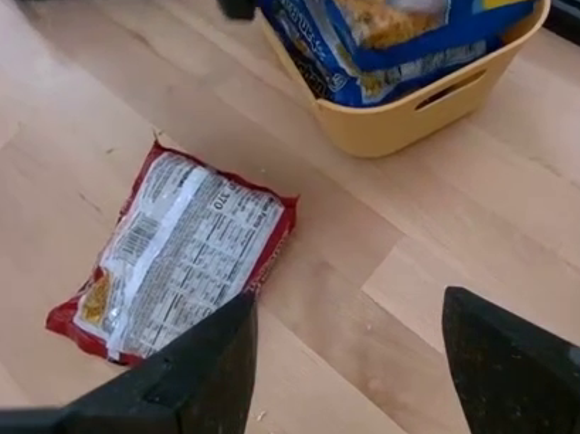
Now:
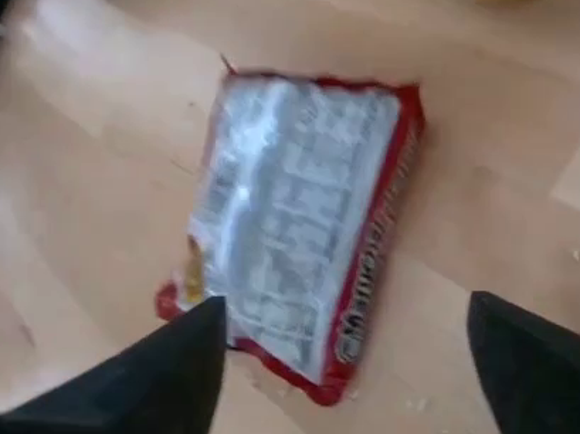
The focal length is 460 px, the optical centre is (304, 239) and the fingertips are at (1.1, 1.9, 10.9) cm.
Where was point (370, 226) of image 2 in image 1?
[248, 288]
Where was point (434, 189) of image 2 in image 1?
[291, 267]
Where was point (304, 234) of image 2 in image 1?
[201, 286]
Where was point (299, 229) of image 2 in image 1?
[199, 281]
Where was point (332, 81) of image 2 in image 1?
[238, 179]
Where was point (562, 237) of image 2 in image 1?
[363, 315]
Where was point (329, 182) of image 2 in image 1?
[227, 253]
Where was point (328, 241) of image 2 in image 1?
[217, 294]
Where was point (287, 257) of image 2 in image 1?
[184, 299]
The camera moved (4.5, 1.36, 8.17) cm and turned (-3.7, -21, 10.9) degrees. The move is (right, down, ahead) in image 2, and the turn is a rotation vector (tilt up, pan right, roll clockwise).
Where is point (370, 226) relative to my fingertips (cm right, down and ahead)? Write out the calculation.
Match in image 1: (248, 288)
Lens distortion: small
Without the rotation = (248, 288) rotated by (3.7, 21, -10.9) degrees = (426, 252)
Disparity in x = 426 - 370 = 56 px
Pixels from centre = 426 - 304 = 122 px
Depth = (focal length * move right - pixels from centre * move ahead) / disparity = (460 * 4.5 - 122 * 8.17) / 56 = (2070 - 996.74) / 56 = 1073.26 / 56 = 19.2 cm
Right of the camera = (x - centre x) * depth / focal length = (370 - 304) * 19.2 / 460 = 2.8 cm
Down from the camera = (y - centre y) * depth / focal length = (226 - 239) * 19.2 / 460 = -0.5 cm
Offset = (right, down, depth) - fingertips = (2.8, -0.5, 19.2) - (1.1, 1.9, 10.9) = (1.7, -2.4, 8.3) cm
Is that point where the fingertips would close? no
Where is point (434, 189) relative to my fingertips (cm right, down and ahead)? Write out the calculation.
Match in image 1: (291, 267)
Lens distortion: small
Without the rotation = (291, 267) rotated by (3.7, 21, -10.9) degrees = (468, 223)
Disparity in x = 468 - 434 = 34 px
Pixels from centre = 468 - 304 = 164 px
Depth = (focal length * move right - pixels from centre * move ahead) / disparity = (460 * 4.5 - 164 * 8.17) / 34 = (2070 - 1339.88) / 34 = 730.12 / 34 = 21.5 cm
Right of the camera = (x - centre x) * depth / focal length = (434 - 304) * 21.5 / 460 = 6.1 cm
Down from the camera = (y - centre y) * depth / focal length = (189 - 239) * 21.5 / 460 = -2.3 cm
Offset = (right, down, depth) - fingertips = (6.1, -2.3, 21.5) - (1.1, 1.9, 10.9) = (5.0, -4.2, 10.6) cm
Is that point where the fingertips would close? no
